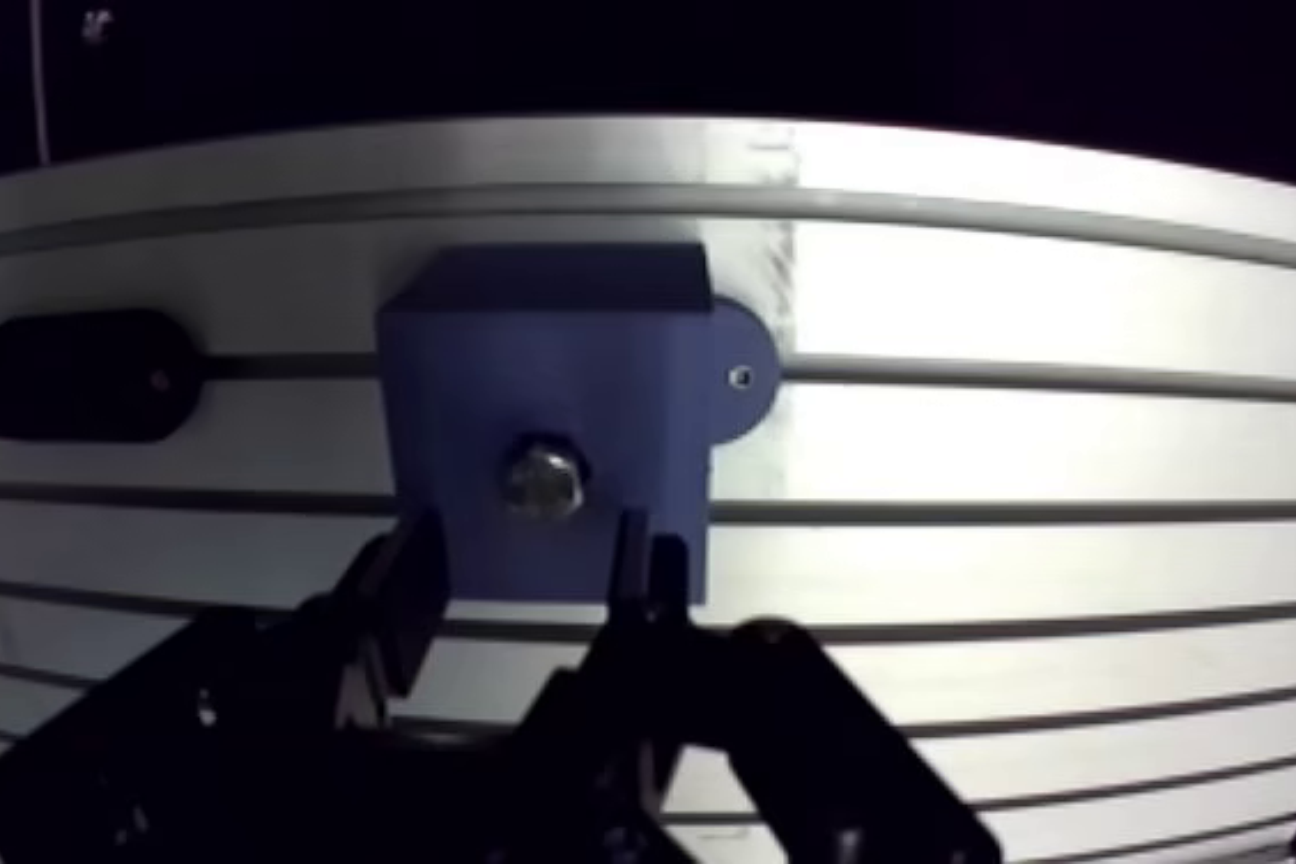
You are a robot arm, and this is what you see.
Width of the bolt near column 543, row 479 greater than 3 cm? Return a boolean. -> false
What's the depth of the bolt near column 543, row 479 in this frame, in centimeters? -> Maybe 19.2 cm.
